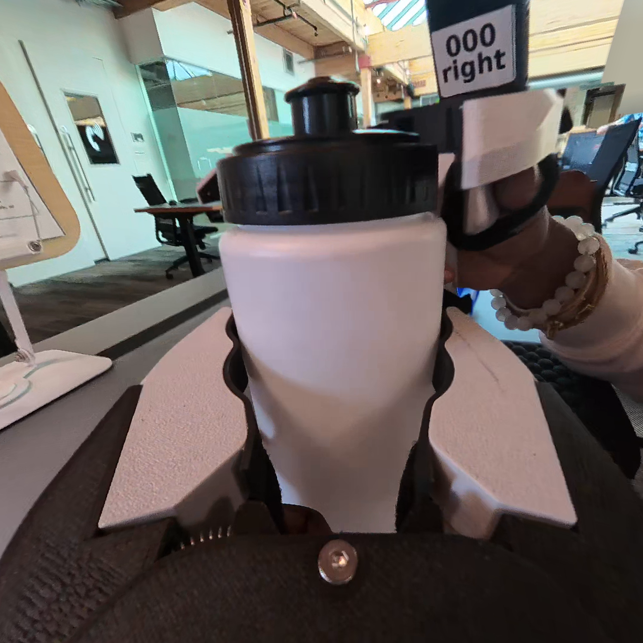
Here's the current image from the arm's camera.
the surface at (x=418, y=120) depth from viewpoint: 6.1 in
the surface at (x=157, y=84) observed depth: 197.6 in
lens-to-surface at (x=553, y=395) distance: 3.1 in
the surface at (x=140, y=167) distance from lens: 203.0 in
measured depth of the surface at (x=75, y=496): 2.5 in
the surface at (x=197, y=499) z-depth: 2.5 in
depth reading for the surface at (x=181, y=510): 2.4 in
